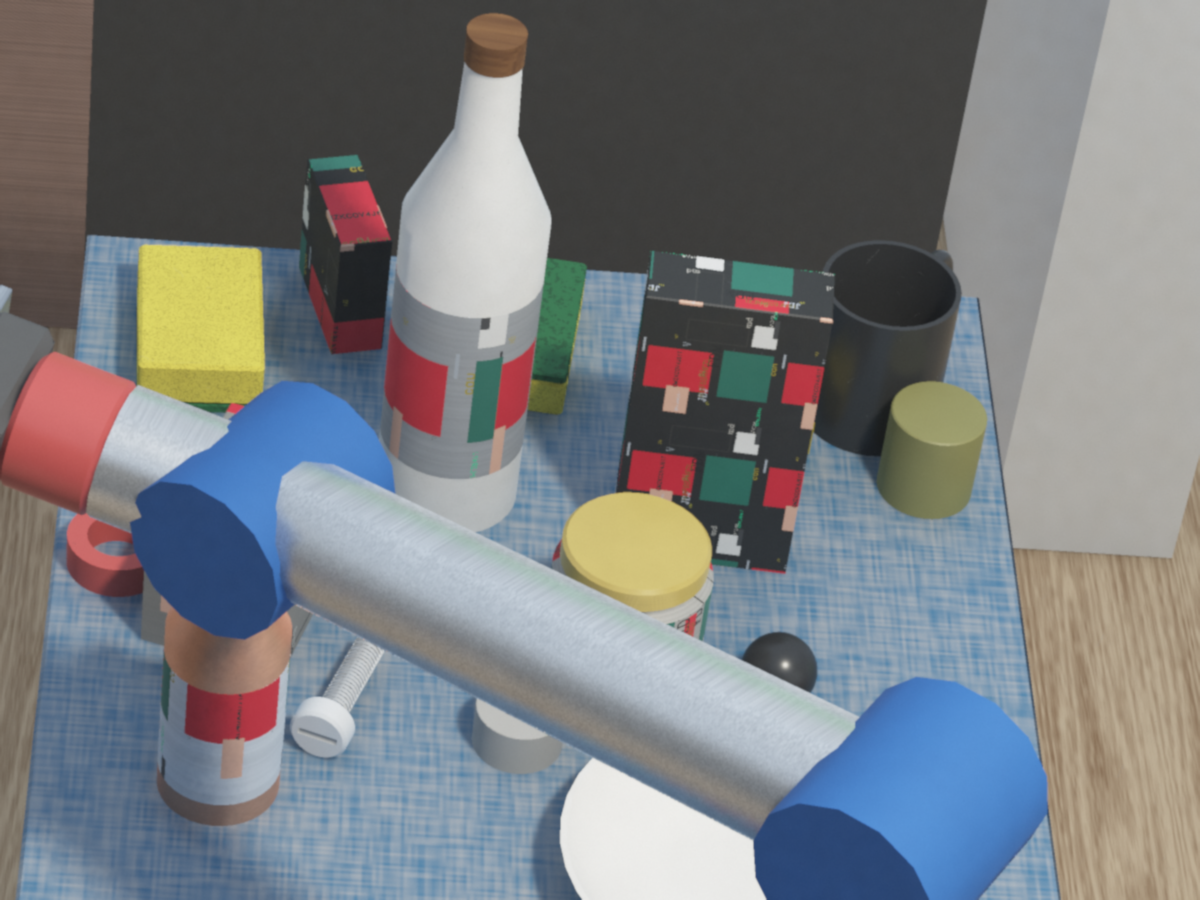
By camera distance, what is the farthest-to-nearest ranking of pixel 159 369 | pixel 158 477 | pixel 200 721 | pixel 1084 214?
pixel 1084 214 → pixel 159 369 → pixel 200 721 → pixel 158 477

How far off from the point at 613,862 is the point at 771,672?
14.4 cm

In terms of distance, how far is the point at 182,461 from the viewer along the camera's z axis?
183.5 centimetres

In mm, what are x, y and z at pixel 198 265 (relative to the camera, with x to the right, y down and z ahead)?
(-221, -101, 2364)

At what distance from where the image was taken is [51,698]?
2.150 m

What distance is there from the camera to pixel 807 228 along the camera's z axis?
8.802ft

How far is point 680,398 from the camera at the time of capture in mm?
2201

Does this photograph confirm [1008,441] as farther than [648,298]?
Yes

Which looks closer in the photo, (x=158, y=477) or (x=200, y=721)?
(x=158, y=477)

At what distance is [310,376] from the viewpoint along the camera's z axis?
7.727ft

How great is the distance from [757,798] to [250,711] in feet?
1.556

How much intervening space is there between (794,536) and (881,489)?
6.2cm

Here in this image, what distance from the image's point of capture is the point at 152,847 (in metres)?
2.083

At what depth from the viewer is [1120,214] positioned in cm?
344.3

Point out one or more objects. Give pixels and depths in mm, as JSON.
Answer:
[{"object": "box", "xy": [727, 398], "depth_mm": 2199}]

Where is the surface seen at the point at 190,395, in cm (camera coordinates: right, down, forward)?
(-22.0, -2.9, 231.4)

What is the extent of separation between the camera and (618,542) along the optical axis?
2130 millimetres

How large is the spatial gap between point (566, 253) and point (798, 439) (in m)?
0.508
